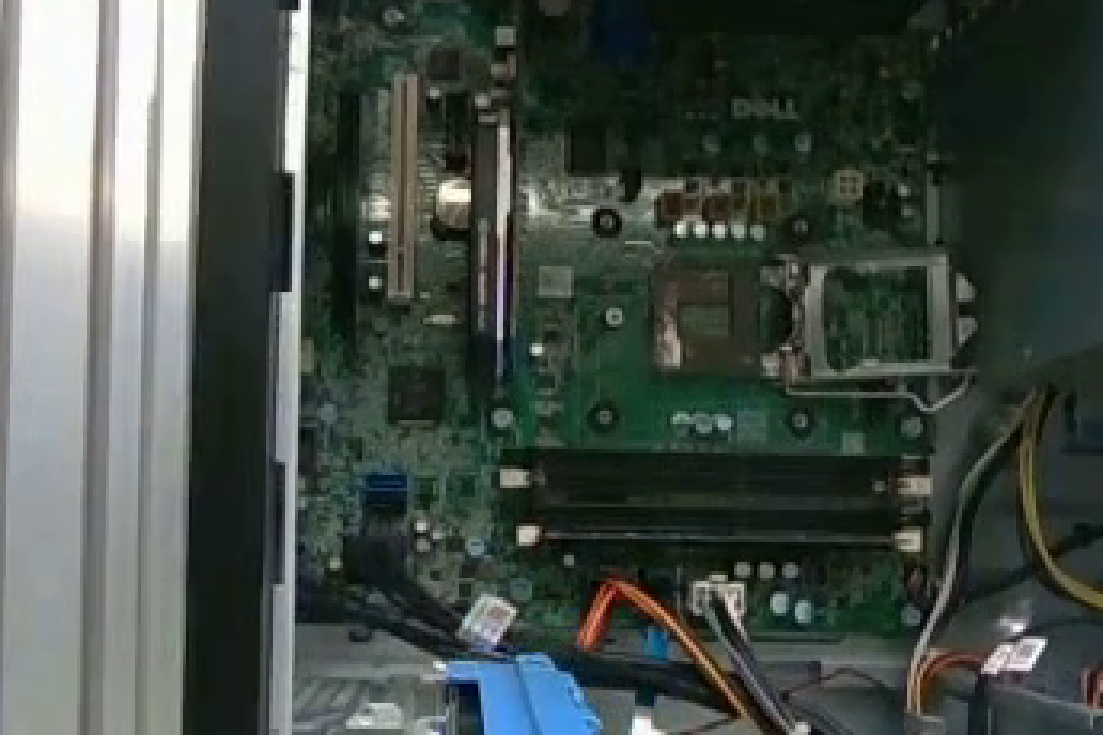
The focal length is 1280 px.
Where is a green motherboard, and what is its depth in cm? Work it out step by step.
Position in the image: (581, 412)
Edges: (613, 572), (637, 50)
Size in the image = √((637 − 613)² + (572 − 50)²) = 523 px
Physical size ≈ 20.1 cm
Distance = focal length × physical size / size in the image = 1280 × 20.1 / 523 = 49.2 cm
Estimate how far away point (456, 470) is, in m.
0.480
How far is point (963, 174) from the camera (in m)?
0.481
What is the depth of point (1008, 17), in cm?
43.9
